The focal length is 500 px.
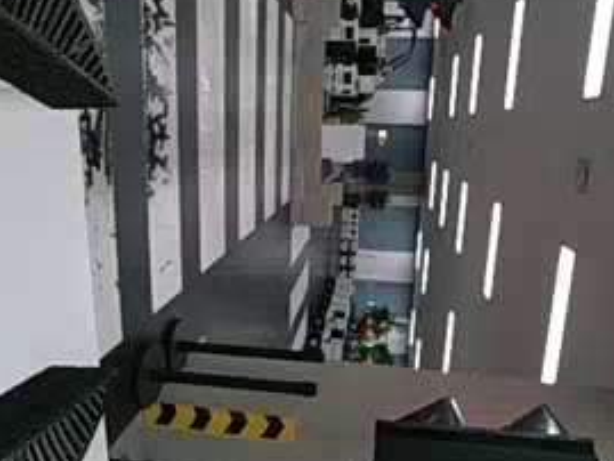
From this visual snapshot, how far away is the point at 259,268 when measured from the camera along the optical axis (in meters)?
5.018

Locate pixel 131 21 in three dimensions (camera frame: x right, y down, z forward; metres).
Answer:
(-0.786, -0.935, 2.195)

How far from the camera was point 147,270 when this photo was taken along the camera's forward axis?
98.71 inches

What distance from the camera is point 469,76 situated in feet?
28.623

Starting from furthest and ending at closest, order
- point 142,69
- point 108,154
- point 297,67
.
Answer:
point 297,67 → point 142,69 → point 108,154

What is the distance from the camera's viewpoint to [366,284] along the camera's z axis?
47.300 ft

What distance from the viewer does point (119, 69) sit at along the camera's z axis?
2.115 m

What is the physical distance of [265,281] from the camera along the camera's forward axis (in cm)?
539.7

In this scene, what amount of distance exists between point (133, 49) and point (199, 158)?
1.007 m

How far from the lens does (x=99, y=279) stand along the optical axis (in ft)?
6.748

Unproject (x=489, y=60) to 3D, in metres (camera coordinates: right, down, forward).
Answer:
(2.649, -2.475, 7.268)

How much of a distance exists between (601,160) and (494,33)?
4229mm

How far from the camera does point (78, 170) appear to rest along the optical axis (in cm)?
60.9

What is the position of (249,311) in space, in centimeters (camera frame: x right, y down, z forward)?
(-55.3, 78.3, 475.9)

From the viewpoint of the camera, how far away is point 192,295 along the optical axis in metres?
3.176

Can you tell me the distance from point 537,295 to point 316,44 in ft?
15.163

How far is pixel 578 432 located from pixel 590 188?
6.403 ft

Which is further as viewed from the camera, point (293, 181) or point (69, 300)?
point (293, 181)

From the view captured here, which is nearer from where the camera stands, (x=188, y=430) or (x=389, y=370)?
(x=188, y=430)

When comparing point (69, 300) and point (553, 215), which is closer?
point (69, 300)

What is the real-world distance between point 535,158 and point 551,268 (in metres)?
1.255

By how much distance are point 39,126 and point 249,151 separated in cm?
391.3

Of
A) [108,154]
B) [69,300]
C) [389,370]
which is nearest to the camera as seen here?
[69,300]
